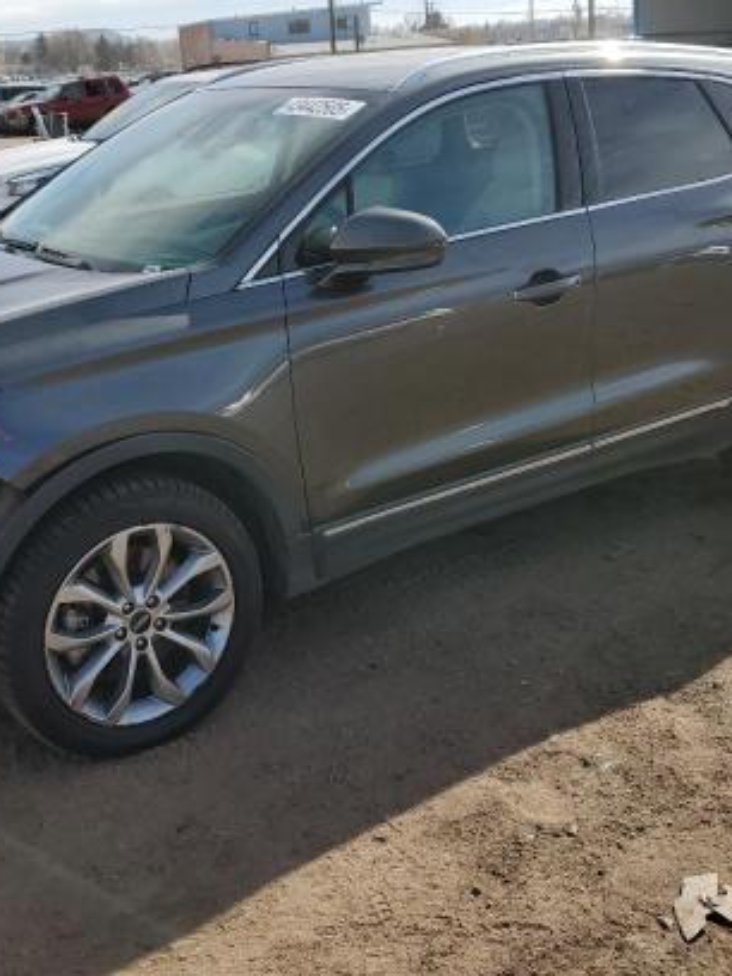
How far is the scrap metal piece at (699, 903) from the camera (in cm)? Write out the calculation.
Opposite edges: (710, 873), (687, 941)
True span ≈ 16.2 cm
Apparent span = sqrt((710 - 687)^2 + (941 - 873)^2) = 72 px
Focal length ≈ 1250 px
Depth = focal length * true span / apparent span = 1250 * 16.2 / 72 = 281.2 cm
